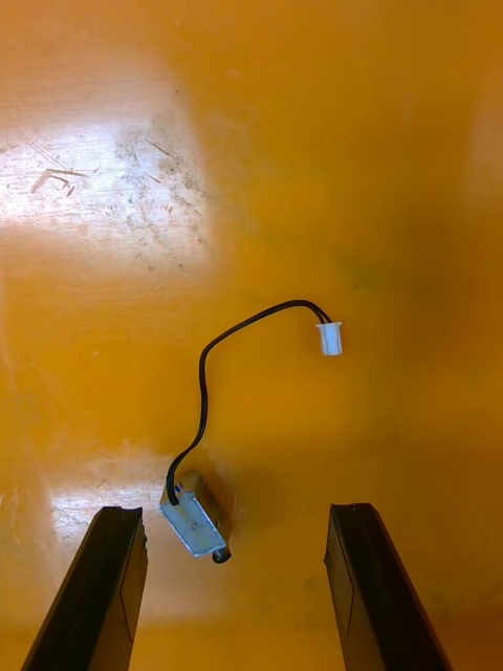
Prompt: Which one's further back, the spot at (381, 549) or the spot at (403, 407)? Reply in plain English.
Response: Between the spot at (381, 549) and the spot at (403, 407), the one lying at greater depth is the spot at (403, 407).

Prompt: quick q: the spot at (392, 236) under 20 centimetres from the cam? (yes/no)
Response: Yes.

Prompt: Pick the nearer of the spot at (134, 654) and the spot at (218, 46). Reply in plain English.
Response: Looking at the spot at (134, 654) and the spot at (218, 46), the camera sits closer to the spot at (218, 46).

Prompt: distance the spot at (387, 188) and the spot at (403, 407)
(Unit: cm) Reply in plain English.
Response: The spot at (387, 188) and the spot at (403, 407) sit about 6 centimetres from each other.

